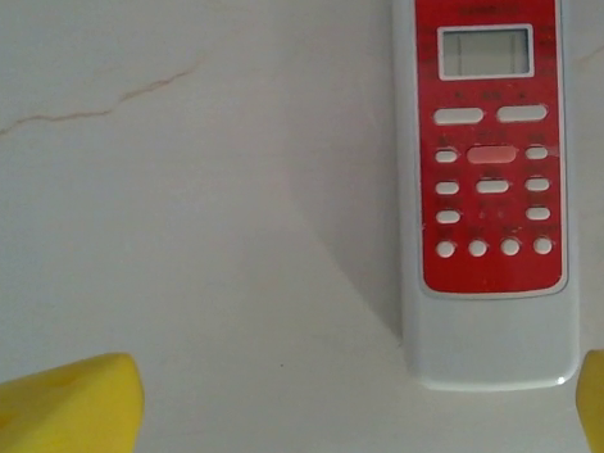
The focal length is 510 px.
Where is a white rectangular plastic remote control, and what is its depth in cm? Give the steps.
Pixel: (487, 229)
Opposite edges: (399, 176), (570, 170)
Size in pixels = sqrt((570 - 399)^2 + (176 - 170)^2) = 171 px
Physical size ≈ 5.1 cm
Distance = focal length * physical size / size in pixels = 510 * 5.1 / 171 = 15.2 cm
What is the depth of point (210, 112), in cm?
17.0
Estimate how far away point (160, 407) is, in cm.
17.4
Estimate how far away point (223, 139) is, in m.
0.170
